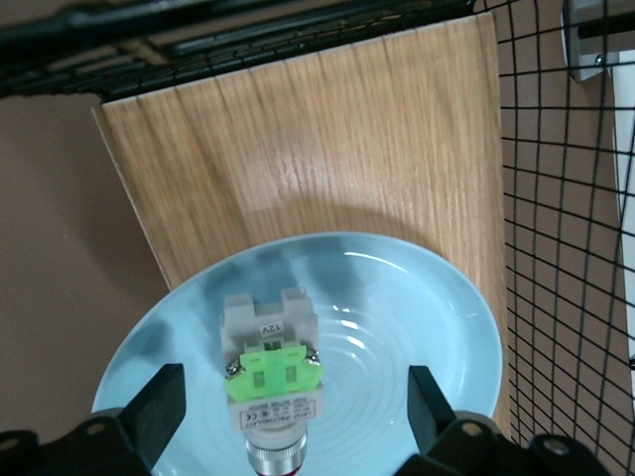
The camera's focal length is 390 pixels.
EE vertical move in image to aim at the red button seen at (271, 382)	up
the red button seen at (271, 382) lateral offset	left by 8 millimeters
